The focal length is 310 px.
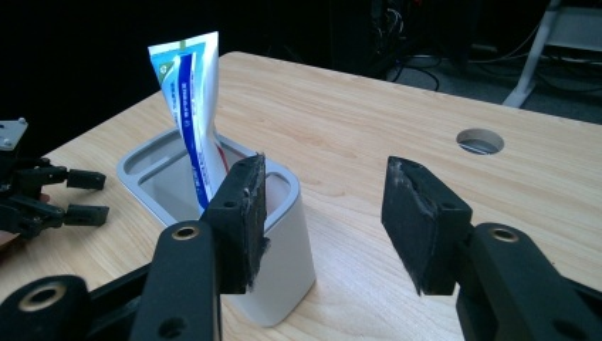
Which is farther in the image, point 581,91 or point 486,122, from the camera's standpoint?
point 581,91

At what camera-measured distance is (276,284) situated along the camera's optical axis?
0.210 m

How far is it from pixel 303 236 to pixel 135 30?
2.794 feet

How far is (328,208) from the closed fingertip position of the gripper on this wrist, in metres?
0.214

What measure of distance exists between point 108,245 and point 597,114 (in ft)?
6.068

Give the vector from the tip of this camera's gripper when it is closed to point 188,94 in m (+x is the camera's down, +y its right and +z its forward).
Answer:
(-0.060, -0.084, 0.094)

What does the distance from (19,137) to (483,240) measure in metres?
0.390

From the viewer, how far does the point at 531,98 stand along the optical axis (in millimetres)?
1487

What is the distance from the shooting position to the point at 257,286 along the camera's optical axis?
197 millimetres

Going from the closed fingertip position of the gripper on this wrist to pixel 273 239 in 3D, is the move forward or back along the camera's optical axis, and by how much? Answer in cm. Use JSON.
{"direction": "forward", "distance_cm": 7.0}

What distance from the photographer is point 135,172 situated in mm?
249

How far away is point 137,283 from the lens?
0.221ft

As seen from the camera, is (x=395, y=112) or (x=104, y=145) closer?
(x=395, y=112)

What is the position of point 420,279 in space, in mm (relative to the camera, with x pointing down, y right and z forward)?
(28, 31, 80)

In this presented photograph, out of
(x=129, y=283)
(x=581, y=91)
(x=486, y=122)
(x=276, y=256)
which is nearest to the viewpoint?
(x=129, y=283)

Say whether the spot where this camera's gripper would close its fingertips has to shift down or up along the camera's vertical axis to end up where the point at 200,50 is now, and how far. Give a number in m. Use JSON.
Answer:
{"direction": "up", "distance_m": 0.089}

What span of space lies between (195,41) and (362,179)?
8.64 inches

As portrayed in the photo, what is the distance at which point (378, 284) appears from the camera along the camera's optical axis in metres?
0.256

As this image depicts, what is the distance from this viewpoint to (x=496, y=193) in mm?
304

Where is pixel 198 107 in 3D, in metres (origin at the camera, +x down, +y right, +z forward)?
(-0.042, -0.067, 0.204)

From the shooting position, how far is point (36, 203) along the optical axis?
1.018ft

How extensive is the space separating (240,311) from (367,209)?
15.3 centimetres

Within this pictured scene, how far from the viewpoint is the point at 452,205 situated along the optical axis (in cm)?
7.3

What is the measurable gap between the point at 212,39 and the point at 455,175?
27.3 cm

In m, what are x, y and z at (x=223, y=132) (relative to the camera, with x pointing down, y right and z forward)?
(-0.057, -0.113, 0.458)

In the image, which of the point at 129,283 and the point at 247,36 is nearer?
the point at 129,283

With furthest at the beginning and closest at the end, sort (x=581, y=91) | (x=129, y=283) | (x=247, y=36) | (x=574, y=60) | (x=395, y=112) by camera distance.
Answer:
1. (x=574, y=60)
2. (x=581, y=91)
3. (x=247, y=36)
4. (x=395, y=112)
5. (x=129, y=283)
